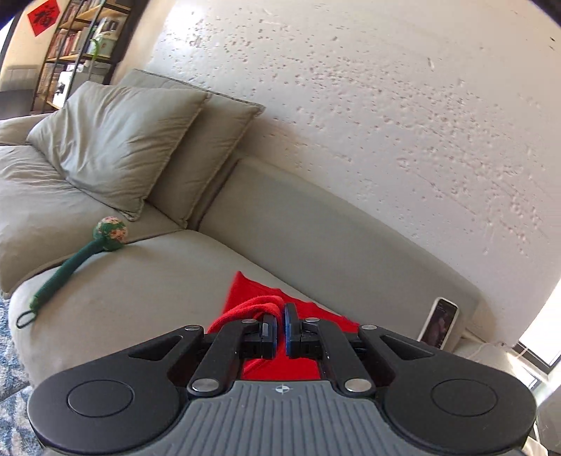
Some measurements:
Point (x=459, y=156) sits 63.0 cm from the camera.
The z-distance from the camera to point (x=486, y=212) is 63.1 cm.
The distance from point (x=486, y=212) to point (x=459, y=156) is 19.4 cm.
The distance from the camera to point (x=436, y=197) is 69.2 cm.
